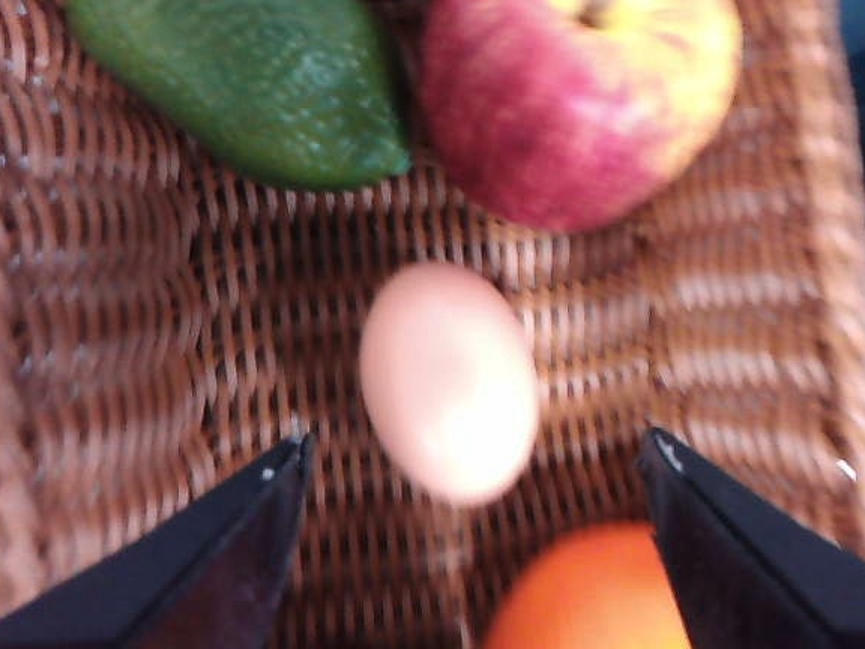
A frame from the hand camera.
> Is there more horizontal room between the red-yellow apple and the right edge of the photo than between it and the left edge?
no
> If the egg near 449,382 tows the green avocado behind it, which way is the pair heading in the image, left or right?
right
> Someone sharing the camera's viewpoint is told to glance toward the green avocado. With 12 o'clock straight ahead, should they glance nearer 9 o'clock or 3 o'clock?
9 o'clock
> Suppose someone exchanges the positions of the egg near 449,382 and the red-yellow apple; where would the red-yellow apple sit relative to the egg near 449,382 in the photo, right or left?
left
